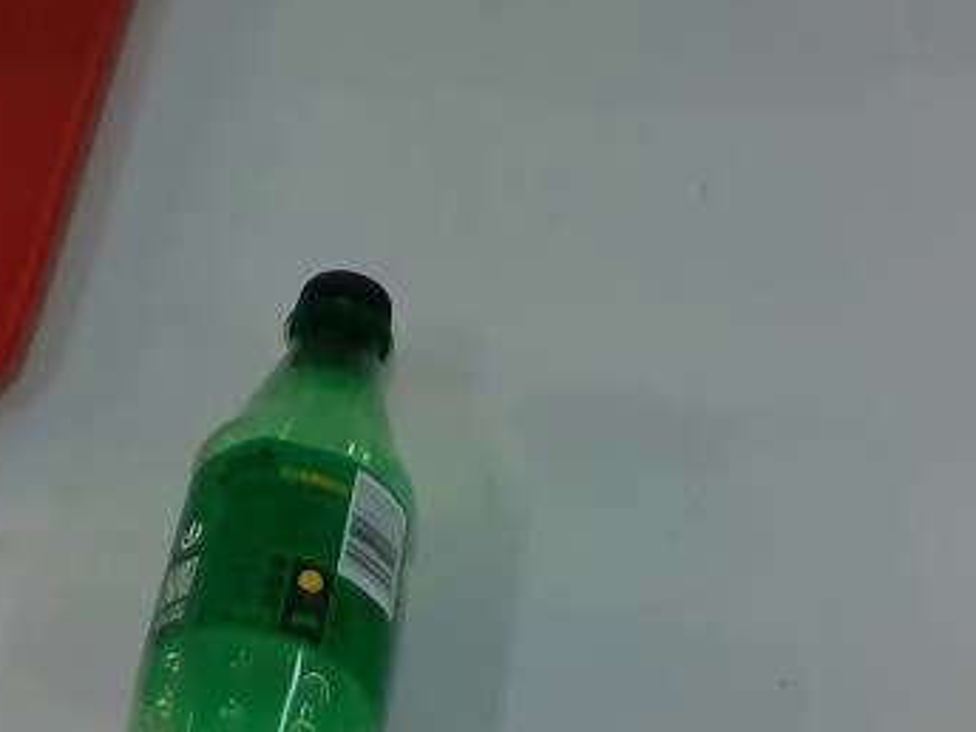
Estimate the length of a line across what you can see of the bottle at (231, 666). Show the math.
Physical span ≈ 5.9 cm
Edge pixels: (147, 648), (385, 701)
Apparent span = √((385 - 147)² + (701 - 648)²) = 244 px
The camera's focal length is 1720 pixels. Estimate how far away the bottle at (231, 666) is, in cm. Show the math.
Distance from the camera = focal length × physical span / apparent span = 1720 × 5.9 / 244 = 41.6 cm
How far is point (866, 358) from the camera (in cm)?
53.2
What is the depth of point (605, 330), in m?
0.545
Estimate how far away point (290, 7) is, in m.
0.665
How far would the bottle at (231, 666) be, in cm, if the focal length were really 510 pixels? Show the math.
Distance from the camera = focal length × physical span / apparent span = 510 × 5.9 / 244 = 12.3 cm
